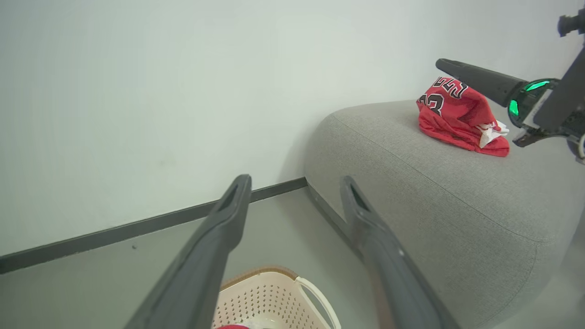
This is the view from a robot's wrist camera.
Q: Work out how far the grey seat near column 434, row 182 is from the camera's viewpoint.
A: 39.8 centimeters.
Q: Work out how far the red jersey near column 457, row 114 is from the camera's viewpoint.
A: 44.2 centimeters.
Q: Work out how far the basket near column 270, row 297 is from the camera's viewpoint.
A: 44.1 centimeters.
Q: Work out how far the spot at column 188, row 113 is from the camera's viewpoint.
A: 48.1 centimeters.
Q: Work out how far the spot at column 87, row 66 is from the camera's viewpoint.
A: 35.1 centimeters.
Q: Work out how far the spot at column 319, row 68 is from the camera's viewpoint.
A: 58.0 centimeters.
